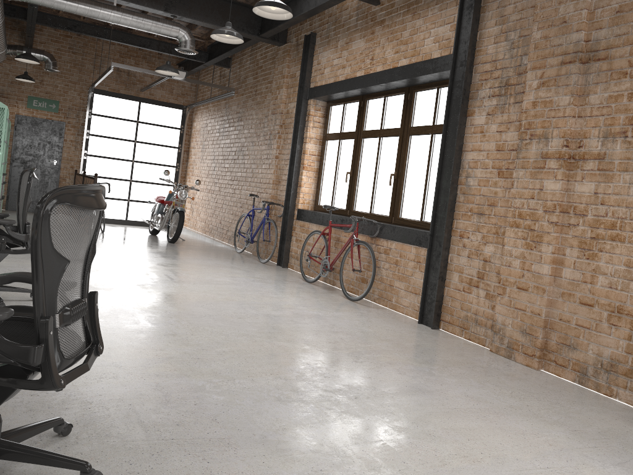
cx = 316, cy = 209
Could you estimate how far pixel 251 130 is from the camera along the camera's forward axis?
10.1m

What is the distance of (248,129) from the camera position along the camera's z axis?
10.3 meters

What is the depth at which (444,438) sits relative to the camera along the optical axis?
278 cm

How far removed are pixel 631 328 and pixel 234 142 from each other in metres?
8.36

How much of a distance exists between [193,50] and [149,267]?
128 inches

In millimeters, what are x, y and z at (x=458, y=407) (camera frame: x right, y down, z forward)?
(843, 1171, 3238)

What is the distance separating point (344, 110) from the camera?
25.7 ft

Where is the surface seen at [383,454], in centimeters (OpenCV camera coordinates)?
(31, 112, 252)

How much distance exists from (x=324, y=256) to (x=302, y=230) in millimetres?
763

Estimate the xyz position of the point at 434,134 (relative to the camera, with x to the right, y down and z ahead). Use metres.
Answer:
(1.31, -0.83, 6.07)

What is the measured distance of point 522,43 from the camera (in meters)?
4.76

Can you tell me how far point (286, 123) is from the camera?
883cm

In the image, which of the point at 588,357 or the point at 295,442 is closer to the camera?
the point at 295,442

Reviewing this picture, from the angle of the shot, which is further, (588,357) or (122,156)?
(122,156)

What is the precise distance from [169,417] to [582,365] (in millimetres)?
2975

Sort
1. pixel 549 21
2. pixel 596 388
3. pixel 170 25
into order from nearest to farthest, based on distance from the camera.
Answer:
pixel 596 388
pixel 549 21
pixel 170 25

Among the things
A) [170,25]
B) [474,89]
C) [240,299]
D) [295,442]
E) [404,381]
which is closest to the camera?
[295,442]

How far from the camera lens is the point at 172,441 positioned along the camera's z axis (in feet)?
7.85

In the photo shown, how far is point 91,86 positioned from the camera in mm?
12070

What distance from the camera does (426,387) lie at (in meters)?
3.54

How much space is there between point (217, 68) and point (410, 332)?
29.5 feet

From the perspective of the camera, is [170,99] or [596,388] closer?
[596,388]

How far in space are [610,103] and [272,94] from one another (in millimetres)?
6154
